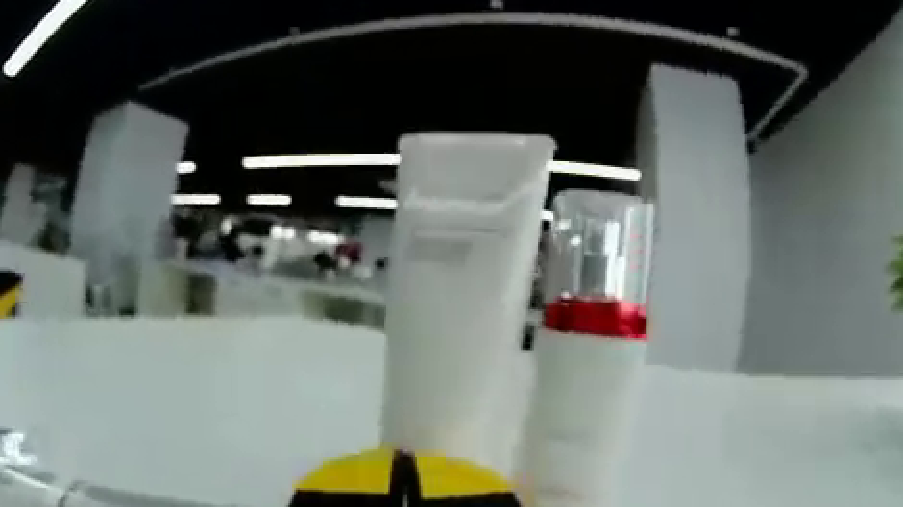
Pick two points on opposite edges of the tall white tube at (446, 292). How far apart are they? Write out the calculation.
True span ≈ 4.8 cm
Edges: (388, 288), (530, 299)
Span in pixels = √((530 - 388)² + (299 - 288)²) = 142 px
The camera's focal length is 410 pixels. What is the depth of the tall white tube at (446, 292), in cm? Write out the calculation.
Depth = focal length × true span / span in pixels = 410 × 4.8 / 142 = 13.9 cm
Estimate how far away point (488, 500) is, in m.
0.082
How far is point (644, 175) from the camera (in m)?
2.565
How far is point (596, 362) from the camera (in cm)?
12.0
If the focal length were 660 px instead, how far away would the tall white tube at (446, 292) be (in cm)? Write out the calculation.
Depth = focal length × true span / span in pixels = 660 × 4.8 / 142 = 22.3 cm
